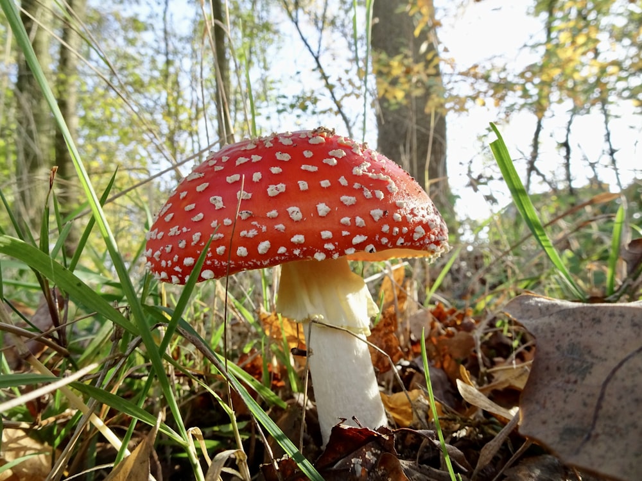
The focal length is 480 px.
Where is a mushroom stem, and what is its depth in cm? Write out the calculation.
Location: (332, 344)
Opposite edges: (314, 261), (356, 424)
Apparent size = √((356 - 314)² + (424 - 261)²) = 168 px
Real size ≈ 7.3 cm
Distance from the camera = focal length · real size / apparent size = 480 · 7.3 / 168 = 20.9 cm
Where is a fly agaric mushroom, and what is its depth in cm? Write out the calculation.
Location: (309, 243)
Opposite edges: (219, 151), (386, 422)
Apparent size = √((386 - 219)² + (422 - 151)²) = 318 px
Real size ≈ 11.7 cm
Distance from the camera = focal length · real size / apparent size = 480 · 11.7 / 318 = 17.7 cm
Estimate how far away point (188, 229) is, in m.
0.17
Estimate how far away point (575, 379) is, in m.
0.13
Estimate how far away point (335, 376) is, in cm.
20.8
